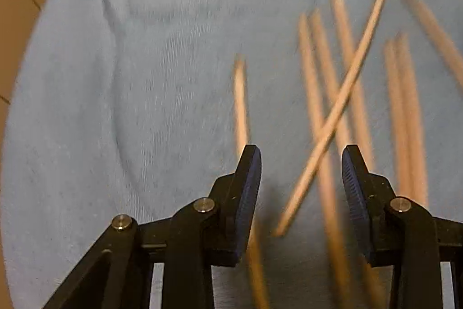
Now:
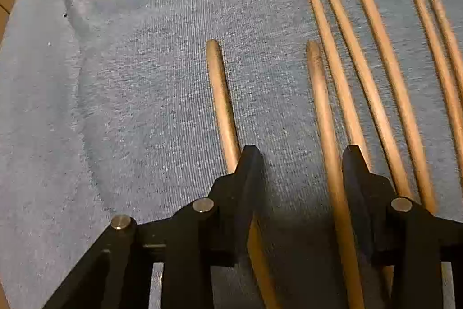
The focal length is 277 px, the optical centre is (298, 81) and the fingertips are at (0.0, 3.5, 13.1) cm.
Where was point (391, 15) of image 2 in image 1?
[364, 56]
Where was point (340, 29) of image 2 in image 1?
[322, 64]
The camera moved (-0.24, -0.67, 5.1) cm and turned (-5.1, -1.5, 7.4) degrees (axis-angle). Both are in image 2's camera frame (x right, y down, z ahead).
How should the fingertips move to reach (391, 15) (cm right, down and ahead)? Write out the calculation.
In image 1: (364, 56)
Lens distortion: too large to triangulate
Depth by eye ≈ 16.4 cm
Right of the camera ≈ 5.8 cm
Down from the camera ≈ -4.2 cm
Offset = (right, down, depth) - fingertips = (5.8, -4.2, 16.4) - (0.0, 3.5, 13.1) = (5.8, -7.7, 3.3) cm
Would closing now pinch that exact spot? no
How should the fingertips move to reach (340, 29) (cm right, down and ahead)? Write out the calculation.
In image 1: (322, 64)
Lens distortion: small
Without the rotation = (322, 64) rotated by (5.1, 1.5, -7.4) degrees = (326, 36)
Shift in x = 326 - 340 = -14 px
Pixels from centre = 326 - 298 = 28 px
Depth = (focal length × move right - pixels from centre × move ahead) / shift = (277 × (-0.24) - 28 × 5.1) / (-14) = (-66.48 - 142.8) / (-14) = -209.28 / (-14) = 14.9 cm
Right of the camera = (x - centre x) × depth / focal length = (340 - 298) × 14.9 / 277 = 2.3 cm
Down from the camera = (y - centre y) × depth / focal length = (29 - 81) × 14.9 / 277 = -2.8 cm
Offset = (right, down, depth) - fingertips = (2.3, -2.8, 14.9) - (0.0, 3.5, 13.1) = (2.3, -6.3, 1.8) cm
Would closing now pinch that exact spot? no
